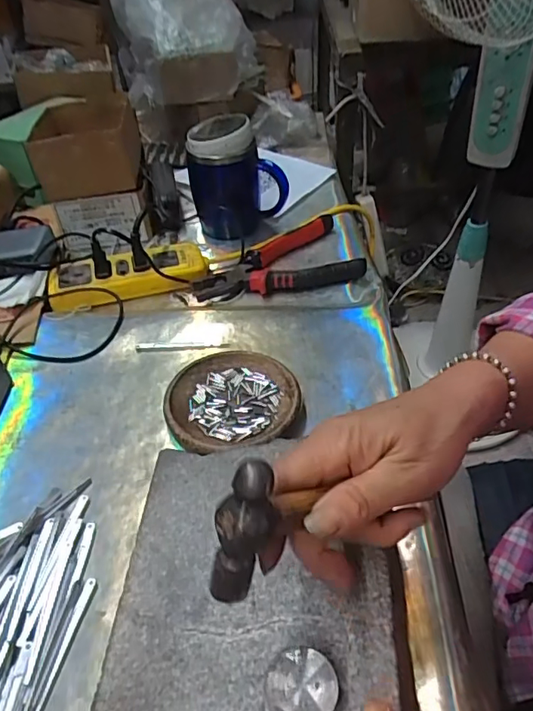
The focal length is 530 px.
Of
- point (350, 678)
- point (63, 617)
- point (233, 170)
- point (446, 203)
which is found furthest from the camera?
point (446, 203)

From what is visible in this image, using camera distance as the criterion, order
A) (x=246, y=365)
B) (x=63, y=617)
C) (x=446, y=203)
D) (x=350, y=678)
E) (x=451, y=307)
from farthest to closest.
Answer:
(x=446, y=203)
(x=451, y=307)
(x=246, y=365)
(x=63, y=617)
(x=350, y=678)

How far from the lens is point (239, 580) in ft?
0.78

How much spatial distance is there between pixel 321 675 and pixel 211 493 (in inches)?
5.12

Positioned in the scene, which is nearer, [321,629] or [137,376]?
[321,629]

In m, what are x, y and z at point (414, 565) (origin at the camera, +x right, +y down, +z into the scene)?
(0.098, 0.139, 0.352)

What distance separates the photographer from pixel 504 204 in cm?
131.7

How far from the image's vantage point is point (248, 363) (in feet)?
1.62

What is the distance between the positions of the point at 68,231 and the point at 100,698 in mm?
540

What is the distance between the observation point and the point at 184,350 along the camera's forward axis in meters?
0.52

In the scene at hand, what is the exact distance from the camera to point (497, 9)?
1.793 ft

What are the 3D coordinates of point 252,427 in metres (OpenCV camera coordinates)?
(-0.012, 0.060, 0.446)

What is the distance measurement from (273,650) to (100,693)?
9.0 cm

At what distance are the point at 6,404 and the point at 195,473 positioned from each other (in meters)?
0.23

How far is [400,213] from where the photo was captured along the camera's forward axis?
1650mm

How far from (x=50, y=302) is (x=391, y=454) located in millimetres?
440

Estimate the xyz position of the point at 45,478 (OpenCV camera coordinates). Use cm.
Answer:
(-17.8, 10.0, 42.9)

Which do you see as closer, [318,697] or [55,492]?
[318,697]

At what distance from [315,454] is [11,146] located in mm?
653

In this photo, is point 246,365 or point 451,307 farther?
point 451,307

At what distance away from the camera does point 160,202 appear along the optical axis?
0.68 metres

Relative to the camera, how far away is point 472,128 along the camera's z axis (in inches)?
30.47

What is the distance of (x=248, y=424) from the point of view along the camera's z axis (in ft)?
1.48
